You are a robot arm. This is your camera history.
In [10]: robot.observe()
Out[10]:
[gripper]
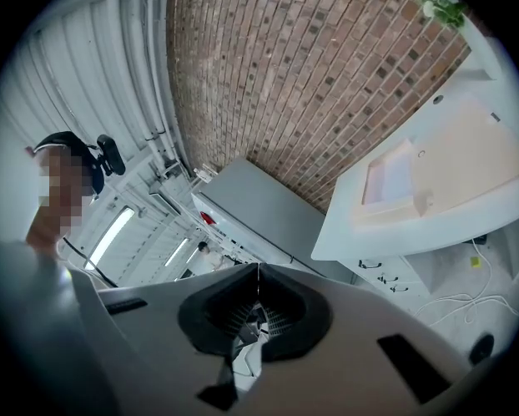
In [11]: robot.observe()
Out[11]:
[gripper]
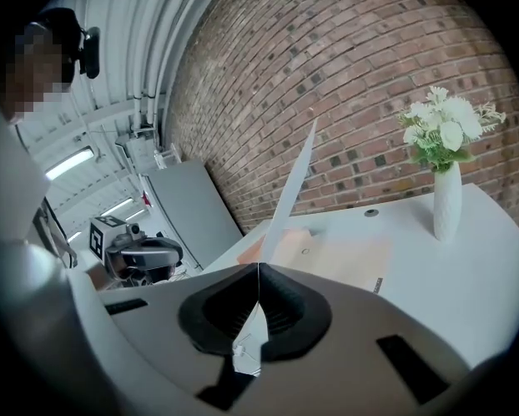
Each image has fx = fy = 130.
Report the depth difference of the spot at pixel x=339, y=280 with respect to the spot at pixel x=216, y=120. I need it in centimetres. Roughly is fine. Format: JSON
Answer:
{"estimate_cm": -54}
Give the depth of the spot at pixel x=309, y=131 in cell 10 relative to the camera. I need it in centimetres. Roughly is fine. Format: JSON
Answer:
{"estimate_cm": 66}
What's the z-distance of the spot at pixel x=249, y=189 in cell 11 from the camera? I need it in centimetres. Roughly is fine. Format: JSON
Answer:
{"estimate_cm": 94}
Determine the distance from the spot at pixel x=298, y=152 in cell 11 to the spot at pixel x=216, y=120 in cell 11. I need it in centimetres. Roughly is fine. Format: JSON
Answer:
{"estimate_cm": 67}
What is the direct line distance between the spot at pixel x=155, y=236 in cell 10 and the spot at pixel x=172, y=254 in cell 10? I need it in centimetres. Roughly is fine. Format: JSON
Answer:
{"estimate_cm": 148}
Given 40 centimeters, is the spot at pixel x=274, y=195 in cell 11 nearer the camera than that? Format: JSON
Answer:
{"estimate": false}
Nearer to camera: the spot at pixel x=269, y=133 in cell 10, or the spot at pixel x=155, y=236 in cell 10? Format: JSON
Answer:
{"estimate": "spot at pixel x=269, y=133 in cell 10"}
